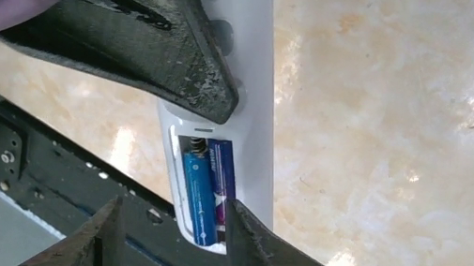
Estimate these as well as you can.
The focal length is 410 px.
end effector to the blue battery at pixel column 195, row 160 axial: 17 mm.
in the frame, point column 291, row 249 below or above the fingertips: Below.
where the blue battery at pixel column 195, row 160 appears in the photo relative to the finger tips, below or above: Above.
